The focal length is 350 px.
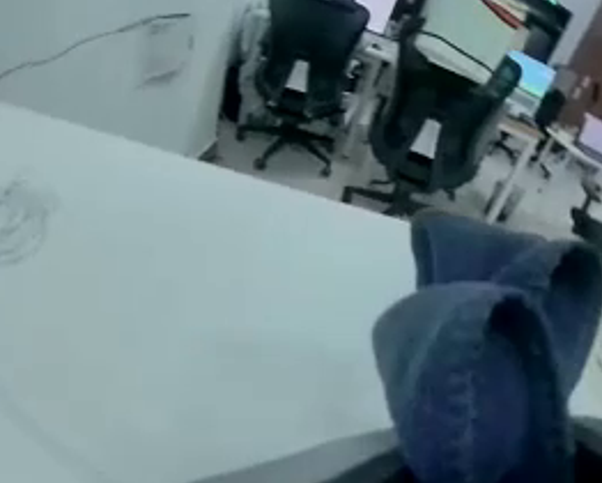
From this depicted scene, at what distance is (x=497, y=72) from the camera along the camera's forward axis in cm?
110.0

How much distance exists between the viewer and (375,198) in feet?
6.19

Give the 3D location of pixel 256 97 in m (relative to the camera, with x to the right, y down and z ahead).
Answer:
(-0.281, -0.767, 1.977)

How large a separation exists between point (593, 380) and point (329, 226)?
5.141 ft

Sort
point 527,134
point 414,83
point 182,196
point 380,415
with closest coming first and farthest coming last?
point 380,415, point 182,196, point 414,83, point 527,134

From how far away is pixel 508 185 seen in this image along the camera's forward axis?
1866 mm

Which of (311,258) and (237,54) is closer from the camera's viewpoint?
(311,258)

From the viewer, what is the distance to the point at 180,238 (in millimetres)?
357

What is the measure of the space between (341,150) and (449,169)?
114.2cm

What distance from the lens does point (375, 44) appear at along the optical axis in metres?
2.11

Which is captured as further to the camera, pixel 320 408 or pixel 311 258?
pixel 311 258

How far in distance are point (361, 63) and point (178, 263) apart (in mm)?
2070

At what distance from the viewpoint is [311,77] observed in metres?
1.81

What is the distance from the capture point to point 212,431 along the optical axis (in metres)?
0.22

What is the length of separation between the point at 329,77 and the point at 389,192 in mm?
714

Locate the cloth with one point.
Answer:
[488, 355]

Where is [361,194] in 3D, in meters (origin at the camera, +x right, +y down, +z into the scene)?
(0.320, -0.261, 1.934)

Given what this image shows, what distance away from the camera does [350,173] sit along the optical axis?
2245mm
